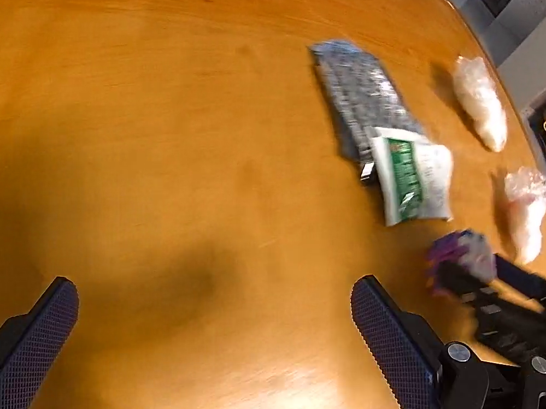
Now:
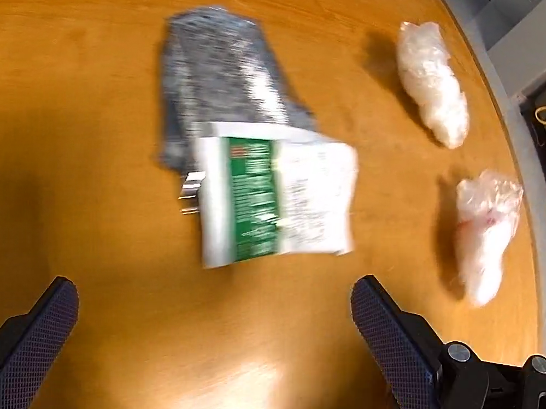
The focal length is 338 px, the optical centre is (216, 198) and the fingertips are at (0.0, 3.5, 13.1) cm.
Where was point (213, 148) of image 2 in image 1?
[381, 145]
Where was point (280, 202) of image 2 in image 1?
[421, 181]
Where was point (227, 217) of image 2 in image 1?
[395, 191]
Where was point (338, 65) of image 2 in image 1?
[420, 90]
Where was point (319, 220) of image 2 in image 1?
[440, 195]
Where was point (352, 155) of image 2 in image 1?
[449, 153]
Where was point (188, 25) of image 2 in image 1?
[334, 55]
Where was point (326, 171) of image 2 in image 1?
[440, 162]
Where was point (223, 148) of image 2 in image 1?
[386, 145]
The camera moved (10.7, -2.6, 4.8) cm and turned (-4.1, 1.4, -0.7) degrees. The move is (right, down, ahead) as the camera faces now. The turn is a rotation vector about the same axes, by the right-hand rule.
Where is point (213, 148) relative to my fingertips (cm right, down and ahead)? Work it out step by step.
Match in image 1: (381, 145)
Lens distortion: too large to triangulate
Depth ≈ 16.1 cm
Right of the camera = (x - centre x) * depth / focal length = (213 - 216) * 16.1 / 338 = -0.1 cm
Down from the camera = (y - centre y) * depth / focal length = (148 - 198) * 16.1 / 338 = -2.4 cm
From the fingertips = (right, down, depth) - fingertips = (-0.1, -2.4, 16.1) - (0.0, 3.5, 13.1) = (-0.1, -5.9, 3.0) cm
Between the fingers? no
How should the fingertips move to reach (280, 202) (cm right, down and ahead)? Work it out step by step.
Match in image 1: (421, 181)
Lens distortion: too large to triangulate
Depth ≈ 16.4 cm
Right of the camera = (x - centre x) * depth / focal length = (280 - 216) * 16.4 / 338 = 3.1 cm
Down from the camera = (y - centre y) * depth / focal length = (202 - 198) * 16.4 / 338 = 0.2 cm
From the fingertips = (right, down, depth) - fingertips = (3.1, 0.2, 16.4) - (0.0, 3.5, 13.1) = (3.1, -3.3, 3.3) cm
Between the fingers? no
